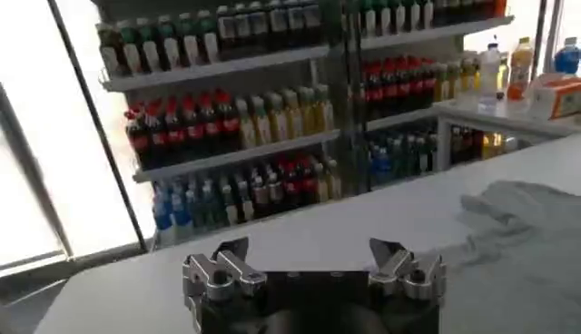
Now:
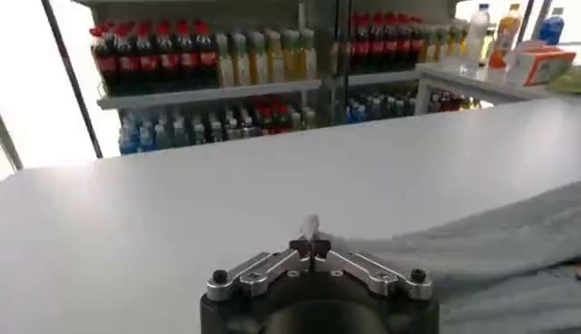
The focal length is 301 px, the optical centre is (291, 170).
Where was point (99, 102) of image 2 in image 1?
[134, 177]
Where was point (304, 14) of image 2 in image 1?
[316, 71]
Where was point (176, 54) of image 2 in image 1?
[201, 125]
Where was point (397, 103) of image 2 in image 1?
[418, 141]
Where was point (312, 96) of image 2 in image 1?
[332, 145]
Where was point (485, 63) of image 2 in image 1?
[503, 94]
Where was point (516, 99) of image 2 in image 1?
[544, 136]
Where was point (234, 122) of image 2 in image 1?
[260, 179]
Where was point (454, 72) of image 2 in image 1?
[473, 109]
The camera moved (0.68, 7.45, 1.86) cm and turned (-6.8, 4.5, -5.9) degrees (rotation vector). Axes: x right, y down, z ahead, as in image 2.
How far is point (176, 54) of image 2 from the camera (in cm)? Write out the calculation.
In image 1: (201, 125)
Lens distortion: small
Corrected for the turn = (201, 125) rotated by (6.8, -4.5, 5.9) degrees = (179, 75)
Parallax in y = 75 - 54 = 21 px
Pixels from centre = 75 - 170 = -95 px
Depth = (focal length * move down - pixels from centre * move ahead) / parallax = (301 * 7.45 - (-95) * 1.86) / 21 = (2242.45 - (-176.7)) / 21 = 2419.15 / 21 = 115.2 cm
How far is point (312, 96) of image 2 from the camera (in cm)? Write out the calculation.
In image 1: (332, 145)
Lens distortion: small
Corrected for the turn = (332, 145) rotated by (6.8, -4.5, 5.9) degrees = (313, 112)
Parallax in y = 112 - 96 = 16 px
Pixels from centre = 112 - 170 = -58 px
Depth = (focal length * move down - pixels from centre * move ahead) / parallax = (301 * 7.45 - (-58) * 1.86) / 16 = (2242.45 - (-107.88)) / 16 = 2350.33 / 16 = 146.9 cm
